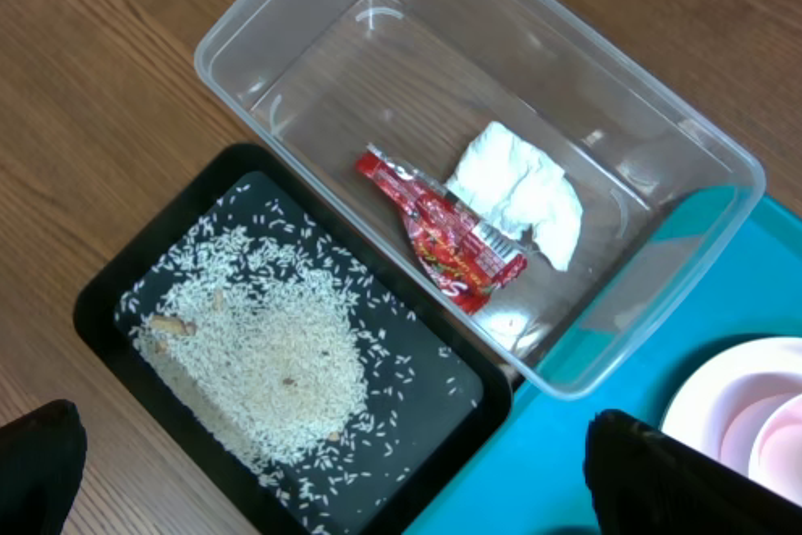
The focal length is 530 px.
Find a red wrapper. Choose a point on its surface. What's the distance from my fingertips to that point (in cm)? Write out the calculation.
Where the fingertips would meet: at (333, 432), depth: about 9.5 cm
Red wrapper: at (471, 259), depth: about 35.9 cm
Ahead = object depth - fingertip depth = 35.9 - 9.5 = 26.4 cm
Right of the fingertips: about 9.2 cm
Down from the fingertips: about -2.5 cm
Distance = sqrt(ahead^2 + right^2 + down^2) = sqrt(26.4^2 + 9.2^2 + (-2.5)^2) = 28.1 cm
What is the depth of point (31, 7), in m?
0.456
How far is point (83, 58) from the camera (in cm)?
44.5
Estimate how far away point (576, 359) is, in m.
0.325
